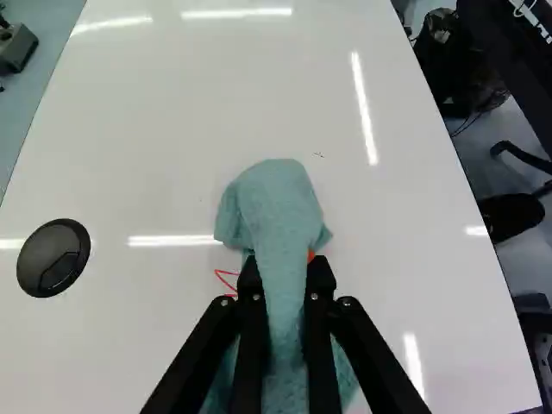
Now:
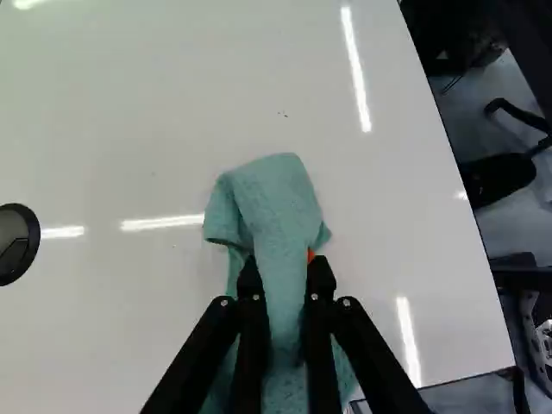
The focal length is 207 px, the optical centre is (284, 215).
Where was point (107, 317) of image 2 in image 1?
[146, 332]
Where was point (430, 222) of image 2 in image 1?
[455, 259]
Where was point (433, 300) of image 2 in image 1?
[461, 336]
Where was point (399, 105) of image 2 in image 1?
[422, 149]
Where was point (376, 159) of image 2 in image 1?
[402, 196]
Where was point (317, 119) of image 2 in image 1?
[348, 158]
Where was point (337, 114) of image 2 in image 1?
[366, 154]
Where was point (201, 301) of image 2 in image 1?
hidden
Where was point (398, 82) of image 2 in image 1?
[420, 129]
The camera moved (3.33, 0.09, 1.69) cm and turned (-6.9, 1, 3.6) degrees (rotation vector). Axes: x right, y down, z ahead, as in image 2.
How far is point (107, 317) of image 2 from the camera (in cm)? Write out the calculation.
In image 1: (146, 332)
Lens distortion: small
With the camera's turn undone = (146, 332) rotated by (6.9, -1, -3.6) degrees = (156, 310)
Disparity in x = 156 - 107 = 49 px
Pixels from centre = 156 - 284 = -128 px
Depth = (focal length × move right - pixels from centre × move ahead) / disparity = (207 × 3.33 - (-128) × 1.69) / 49 = (689.31 - (-216.32)) / 49 = 905.63 / 49 = 18.5 cm
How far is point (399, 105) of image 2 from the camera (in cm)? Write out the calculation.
In image 1: (422, 149)
Lens distortion: small
With the camera's turn undone = (422, 149) rotated by (6.9, -1, -3.6) degrees = (418, 112)
Disparity in x = 418 - 399 = 19 px
Pixels from centre = 418 - 284 = 134 px
Depth = (focal length × move right - pixels from centre × move ahead) / disparity = (207 × 3.33 - 134 × 1.69) / 19 = (689.31 - 226.46) / 19 = 462.85 / 19 = 24.4 cm
